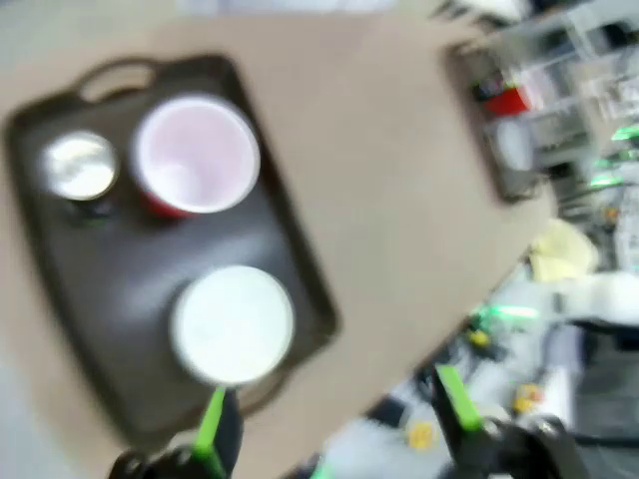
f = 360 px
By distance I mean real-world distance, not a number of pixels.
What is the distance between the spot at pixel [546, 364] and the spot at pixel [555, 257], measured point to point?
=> roughly 81.4 centimetres
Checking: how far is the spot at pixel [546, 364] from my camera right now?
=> roughly 97.9 centimetres
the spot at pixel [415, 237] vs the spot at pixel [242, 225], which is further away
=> the spot at pixel [415, 237]
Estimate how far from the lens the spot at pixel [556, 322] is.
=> roughly 81.7 centimetres
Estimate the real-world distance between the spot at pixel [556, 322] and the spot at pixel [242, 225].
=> roughly 88.0 centimetres
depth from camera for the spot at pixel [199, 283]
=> roughly 33.0 centimetres
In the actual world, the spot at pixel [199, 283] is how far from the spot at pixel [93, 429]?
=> roughly 19.4 centimetres
